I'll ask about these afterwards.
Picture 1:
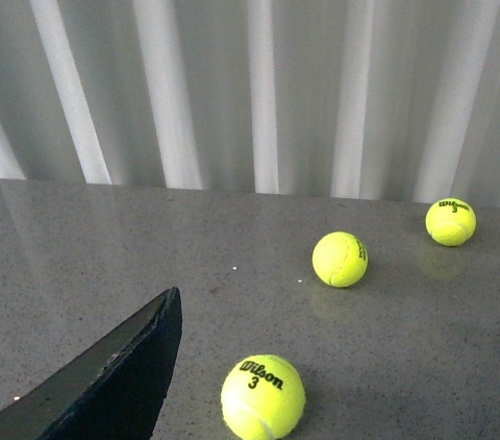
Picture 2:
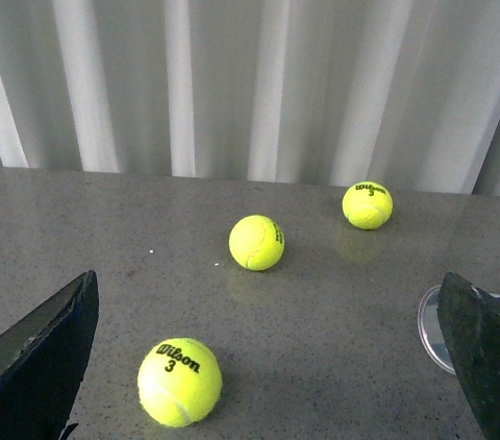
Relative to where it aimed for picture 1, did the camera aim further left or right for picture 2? Right
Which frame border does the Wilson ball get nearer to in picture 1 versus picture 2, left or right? Right
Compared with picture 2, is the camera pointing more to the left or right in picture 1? Left
